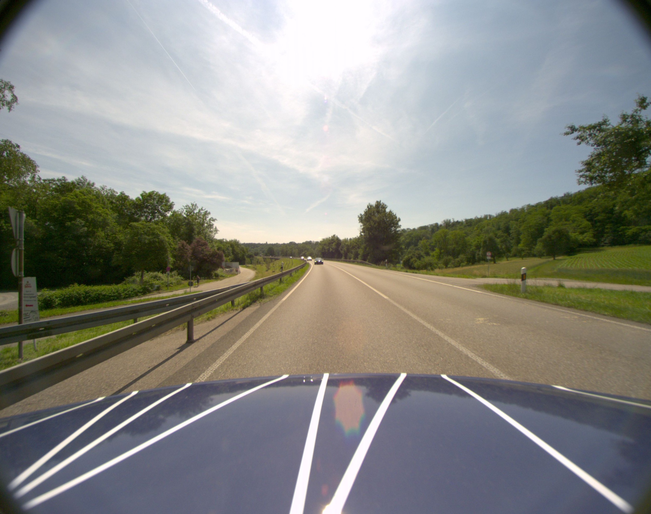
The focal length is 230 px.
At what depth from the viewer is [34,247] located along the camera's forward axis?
97.9ft

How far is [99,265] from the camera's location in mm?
34408

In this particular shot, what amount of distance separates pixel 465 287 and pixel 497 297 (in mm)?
2619

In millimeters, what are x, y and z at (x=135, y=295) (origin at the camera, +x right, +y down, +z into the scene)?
(-20490, 3803, 24487)

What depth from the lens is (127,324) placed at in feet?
16.6

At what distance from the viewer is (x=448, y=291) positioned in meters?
9.90

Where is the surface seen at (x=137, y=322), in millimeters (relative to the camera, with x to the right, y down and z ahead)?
(-4299, 1421, 5194)

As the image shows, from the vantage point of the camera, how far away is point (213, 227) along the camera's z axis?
235 ft

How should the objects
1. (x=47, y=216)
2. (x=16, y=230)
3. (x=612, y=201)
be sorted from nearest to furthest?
1. (x=16, y=230)
2. (x=612, y=201)
3. (x=47, y=216)

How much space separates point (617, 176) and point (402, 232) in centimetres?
2772

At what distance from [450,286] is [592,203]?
7940mm

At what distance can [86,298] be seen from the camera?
66.3 feet

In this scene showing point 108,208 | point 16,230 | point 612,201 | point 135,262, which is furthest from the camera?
point 108,208

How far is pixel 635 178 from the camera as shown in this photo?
9957mm

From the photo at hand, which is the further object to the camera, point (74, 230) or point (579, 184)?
point (74, 230)

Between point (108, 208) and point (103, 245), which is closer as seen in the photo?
point (103, 245)

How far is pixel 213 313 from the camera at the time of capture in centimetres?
513

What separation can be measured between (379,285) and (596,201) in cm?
1121

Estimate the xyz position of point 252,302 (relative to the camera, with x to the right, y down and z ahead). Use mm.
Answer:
(-2660, 1534, 8149)

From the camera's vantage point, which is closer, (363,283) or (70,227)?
(363,283)

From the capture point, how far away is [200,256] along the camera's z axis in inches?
1902

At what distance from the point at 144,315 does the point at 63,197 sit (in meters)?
45.3

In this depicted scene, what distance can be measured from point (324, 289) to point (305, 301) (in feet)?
9.82
